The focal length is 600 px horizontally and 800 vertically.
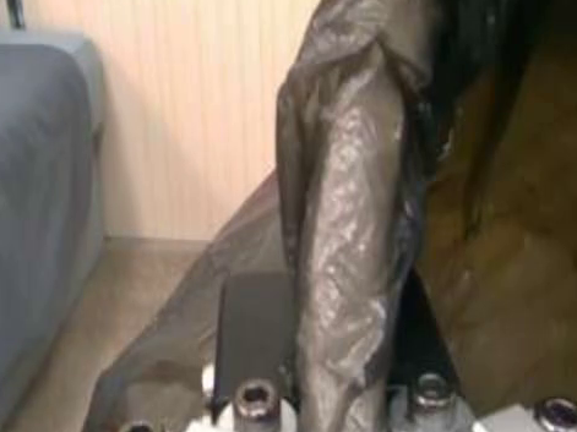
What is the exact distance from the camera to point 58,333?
86.1 centimetres

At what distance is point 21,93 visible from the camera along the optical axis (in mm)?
728

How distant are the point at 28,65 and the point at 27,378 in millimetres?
311

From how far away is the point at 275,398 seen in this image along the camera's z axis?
0.329ft

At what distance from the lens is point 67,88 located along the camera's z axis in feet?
2.644

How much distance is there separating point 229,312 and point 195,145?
2.889ft

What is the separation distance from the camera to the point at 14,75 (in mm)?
760

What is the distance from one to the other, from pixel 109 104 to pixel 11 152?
32.2cm

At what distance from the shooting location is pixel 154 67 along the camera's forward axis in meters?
0.946

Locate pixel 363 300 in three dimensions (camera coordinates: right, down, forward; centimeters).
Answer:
(1.2, 1.0, 9.8)

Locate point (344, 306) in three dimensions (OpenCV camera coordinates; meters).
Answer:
(0.009, 0.011, 0.099)

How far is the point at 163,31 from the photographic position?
92.4cm

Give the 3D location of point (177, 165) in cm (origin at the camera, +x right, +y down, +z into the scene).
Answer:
(-18.9, -6.2, 100.4)

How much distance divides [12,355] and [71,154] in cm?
23.8

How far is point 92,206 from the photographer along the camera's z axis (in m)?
0.930

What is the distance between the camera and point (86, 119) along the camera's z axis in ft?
2.808

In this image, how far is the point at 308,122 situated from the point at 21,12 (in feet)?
3.071

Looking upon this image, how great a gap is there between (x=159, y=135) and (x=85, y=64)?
0.157 m
